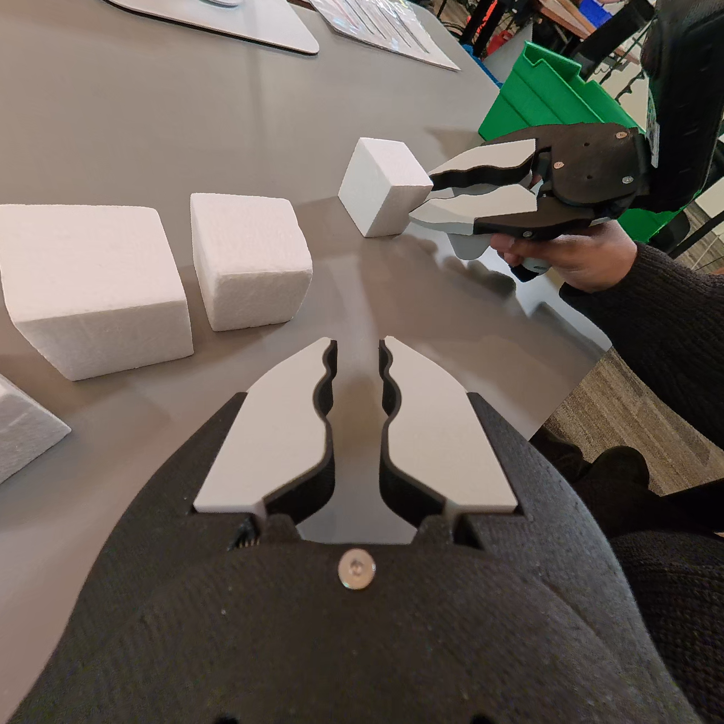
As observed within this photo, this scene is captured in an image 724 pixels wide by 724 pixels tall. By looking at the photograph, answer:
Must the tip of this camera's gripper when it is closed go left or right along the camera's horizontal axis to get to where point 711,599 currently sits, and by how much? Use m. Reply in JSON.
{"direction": "right", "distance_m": 0.187}

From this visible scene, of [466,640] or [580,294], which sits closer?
[466,640]

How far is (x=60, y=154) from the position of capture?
0.176 meters

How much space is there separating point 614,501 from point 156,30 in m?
0.564

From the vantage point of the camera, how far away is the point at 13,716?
0.039 m

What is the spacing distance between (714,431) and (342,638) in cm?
39.7

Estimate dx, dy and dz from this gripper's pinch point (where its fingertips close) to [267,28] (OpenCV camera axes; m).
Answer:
(-0.102, -0.357, 0.189)

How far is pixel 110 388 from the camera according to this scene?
0.138 meters

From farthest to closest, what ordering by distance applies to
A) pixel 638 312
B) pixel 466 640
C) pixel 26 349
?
1. pixel 638 312
2. pixel 26 349
3. pixel 466 640

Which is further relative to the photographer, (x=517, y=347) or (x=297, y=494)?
(x=517, y=347)

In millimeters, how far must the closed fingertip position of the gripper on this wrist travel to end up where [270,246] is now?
64

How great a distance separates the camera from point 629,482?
28.8 cm

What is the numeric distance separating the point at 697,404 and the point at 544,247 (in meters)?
0.205

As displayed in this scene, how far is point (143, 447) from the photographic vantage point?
13.4 centimetres

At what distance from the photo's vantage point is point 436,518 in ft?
0.198

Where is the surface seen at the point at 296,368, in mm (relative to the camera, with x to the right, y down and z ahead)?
(-22, 2, 104)

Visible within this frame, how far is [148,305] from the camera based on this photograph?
0.114 m

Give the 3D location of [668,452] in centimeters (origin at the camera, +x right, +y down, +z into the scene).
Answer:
(162.3, 48.0, 160.9)

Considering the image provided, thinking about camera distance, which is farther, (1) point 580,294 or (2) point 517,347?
(1) point 580,294

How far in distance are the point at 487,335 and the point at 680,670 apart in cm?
21.5

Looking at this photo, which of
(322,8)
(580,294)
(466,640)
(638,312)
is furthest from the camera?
(322,8)

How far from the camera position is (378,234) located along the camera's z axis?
0.853ft

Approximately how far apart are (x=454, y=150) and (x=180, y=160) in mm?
349

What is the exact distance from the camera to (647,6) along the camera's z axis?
6.857 ft

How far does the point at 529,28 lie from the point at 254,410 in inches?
140.41

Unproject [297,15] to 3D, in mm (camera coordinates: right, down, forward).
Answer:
(-80, -430, 377)

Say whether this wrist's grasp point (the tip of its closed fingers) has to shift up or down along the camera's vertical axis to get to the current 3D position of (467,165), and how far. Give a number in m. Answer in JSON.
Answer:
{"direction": "up", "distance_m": 0.145}
